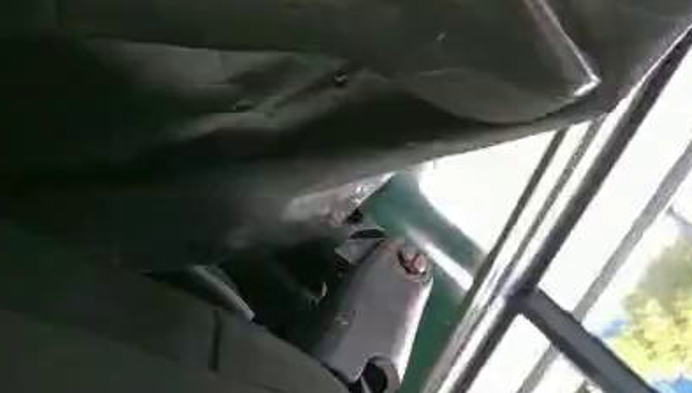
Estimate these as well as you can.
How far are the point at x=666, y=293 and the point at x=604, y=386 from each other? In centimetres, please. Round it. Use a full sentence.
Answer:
As the crow flies, the point at x=666, y=293 to the point at x=604, y=386 is 45 centimetres.
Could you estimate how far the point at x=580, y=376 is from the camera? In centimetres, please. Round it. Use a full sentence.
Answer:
Along the camera's viewing axis, the point at x=580, y=376 is 298 centimetres out.
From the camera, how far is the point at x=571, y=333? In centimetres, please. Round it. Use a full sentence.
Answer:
From the viewpoint of this photo, the point at x=571, y=333 is 296 centimetres away.
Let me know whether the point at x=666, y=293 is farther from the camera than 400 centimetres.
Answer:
Nope.
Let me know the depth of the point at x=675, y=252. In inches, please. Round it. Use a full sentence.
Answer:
The point at x=675, y=252 lies at roughly 106 inches from the camera.
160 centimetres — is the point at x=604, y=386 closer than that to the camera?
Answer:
Nope.
